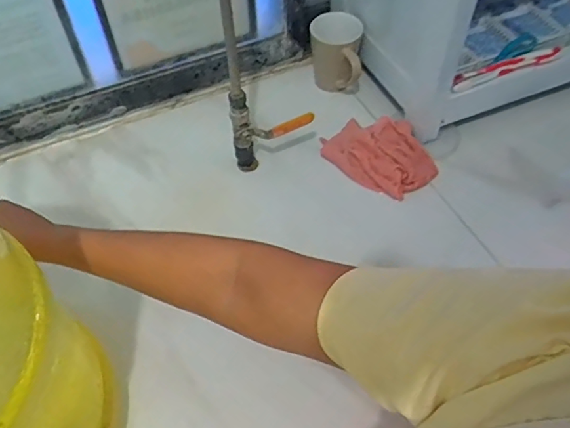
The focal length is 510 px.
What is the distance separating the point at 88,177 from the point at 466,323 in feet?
2.034

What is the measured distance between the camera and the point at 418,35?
67.8cm

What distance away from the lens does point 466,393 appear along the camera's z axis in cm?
24.9

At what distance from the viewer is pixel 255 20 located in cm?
79.6

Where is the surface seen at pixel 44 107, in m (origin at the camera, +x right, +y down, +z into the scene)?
(-0.358, -0.158, 0.741)

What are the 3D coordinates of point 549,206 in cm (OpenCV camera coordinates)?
(36.9, -1.1, 73.9)

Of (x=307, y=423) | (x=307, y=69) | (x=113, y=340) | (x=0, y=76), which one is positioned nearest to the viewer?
(x=307, y=423)

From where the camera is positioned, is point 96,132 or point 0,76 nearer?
point 0,76

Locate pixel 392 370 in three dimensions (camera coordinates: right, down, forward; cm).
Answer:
(6.0, 8.7, 28.9)

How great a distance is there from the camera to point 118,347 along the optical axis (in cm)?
58.4

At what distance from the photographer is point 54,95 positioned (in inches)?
28.94

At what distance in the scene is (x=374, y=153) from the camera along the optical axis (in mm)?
754

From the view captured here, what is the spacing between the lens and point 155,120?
81.3 cm

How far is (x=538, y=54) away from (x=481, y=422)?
72.4cm

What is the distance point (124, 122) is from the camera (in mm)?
810

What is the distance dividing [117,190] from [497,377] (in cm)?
60.2

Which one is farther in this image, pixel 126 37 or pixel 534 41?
pixel 534 41

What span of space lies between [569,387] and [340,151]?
56.2 cm

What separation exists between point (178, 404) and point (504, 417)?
1.338ft

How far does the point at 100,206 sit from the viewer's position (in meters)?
0.703

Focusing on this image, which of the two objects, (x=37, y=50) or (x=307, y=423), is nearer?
(x=307, y=423)

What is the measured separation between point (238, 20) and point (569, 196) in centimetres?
55.2

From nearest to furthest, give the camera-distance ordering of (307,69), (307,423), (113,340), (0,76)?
(307,423), (113,340), (0,76), (307,69)
